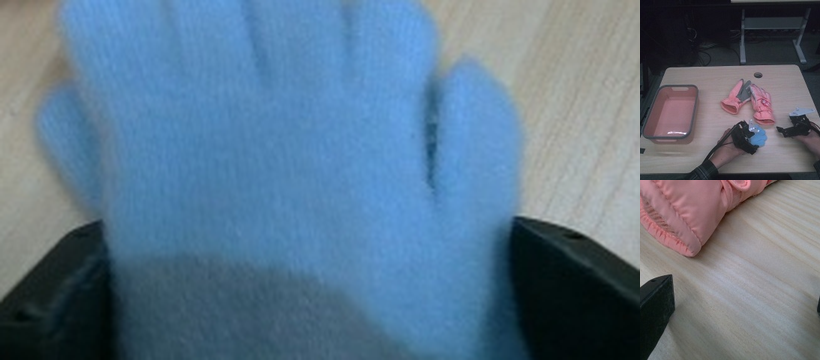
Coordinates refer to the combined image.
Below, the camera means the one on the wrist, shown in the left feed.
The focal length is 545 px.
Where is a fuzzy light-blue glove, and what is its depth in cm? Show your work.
Position in the image: (292, 207)
Opposite edges: (115, 272), (511, 221)
Span in the image = sqrt((511 - 115)**2 + (272 - 221)**2) = 399 px
True span ~ 6.5 cm
Distance = focal length * true span / span in the image = 545 * 6.5 / 399 = 8.9 cm
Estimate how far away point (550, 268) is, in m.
0.081
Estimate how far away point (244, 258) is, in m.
0.080
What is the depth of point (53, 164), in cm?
11.3
